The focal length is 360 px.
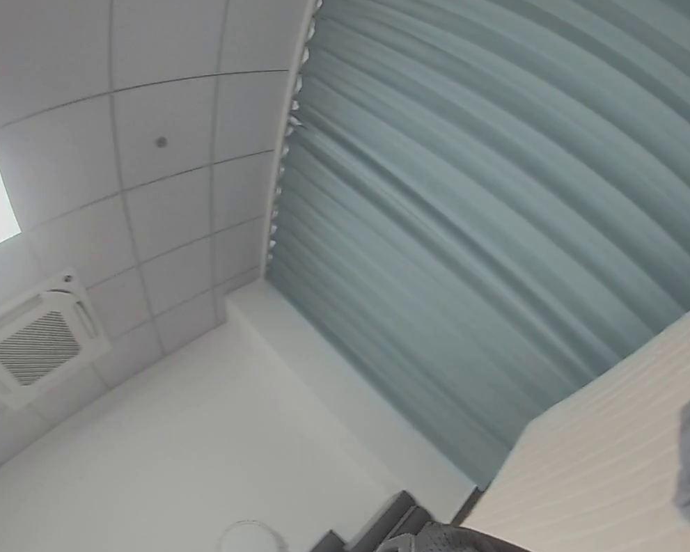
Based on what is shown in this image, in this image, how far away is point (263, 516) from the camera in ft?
8.12

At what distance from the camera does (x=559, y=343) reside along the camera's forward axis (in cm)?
166.2

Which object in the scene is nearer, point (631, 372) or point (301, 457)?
point (631, 372)

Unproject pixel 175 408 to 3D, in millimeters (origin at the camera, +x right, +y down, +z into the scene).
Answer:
(-1527, 1093, 2944)

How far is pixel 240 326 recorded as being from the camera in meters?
3.45

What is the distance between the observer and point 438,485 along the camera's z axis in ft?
8.42

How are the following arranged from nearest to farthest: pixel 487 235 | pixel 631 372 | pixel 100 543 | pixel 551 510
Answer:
pixel 551 510, pixel 631 372, pixel 487 235, pixel 100 543

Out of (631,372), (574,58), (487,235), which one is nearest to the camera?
(631,372)

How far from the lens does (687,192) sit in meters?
1.03

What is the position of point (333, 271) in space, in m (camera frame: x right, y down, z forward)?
(-0.088, -0.034, 2.869)

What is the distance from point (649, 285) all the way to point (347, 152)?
1.86 metres

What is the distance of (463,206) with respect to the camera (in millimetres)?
1842

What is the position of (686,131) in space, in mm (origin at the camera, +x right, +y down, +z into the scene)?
(1233, -636, 979)

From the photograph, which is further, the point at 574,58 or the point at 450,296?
the point at 450,296

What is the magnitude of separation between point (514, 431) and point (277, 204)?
8.412 ft

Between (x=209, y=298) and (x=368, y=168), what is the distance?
1.93m

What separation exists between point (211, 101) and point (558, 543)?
259.2cm

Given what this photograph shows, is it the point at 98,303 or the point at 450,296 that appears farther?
the point at 98,303

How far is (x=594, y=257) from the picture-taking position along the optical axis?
1.41 metres

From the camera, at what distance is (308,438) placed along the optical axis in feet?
9.73

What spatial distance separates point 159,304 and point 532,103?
286.7cm

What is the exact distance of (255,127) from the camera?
2.46 meters

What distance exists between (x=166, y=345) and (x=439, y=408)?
8.177 feet
